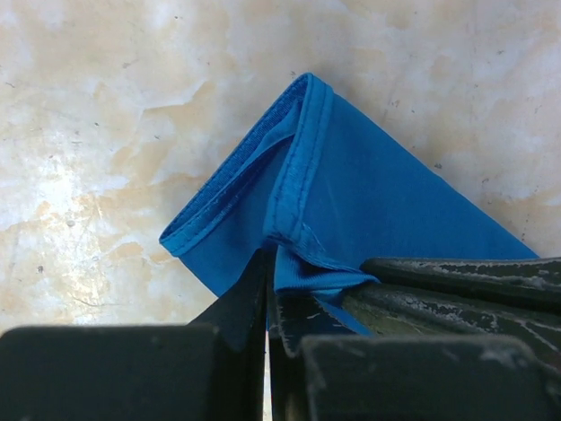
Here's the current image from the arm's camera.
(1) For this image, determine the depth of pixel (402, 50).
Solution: 15 cm
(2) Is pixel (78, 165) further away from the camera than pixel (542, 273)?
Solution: yes
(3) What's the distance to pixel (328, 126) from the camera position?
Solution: 12 cm
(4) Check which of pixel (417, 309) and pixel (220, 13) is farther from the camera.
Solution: pixel (220, 13)
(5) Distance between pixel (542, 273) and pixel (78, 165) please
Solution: 15 cm
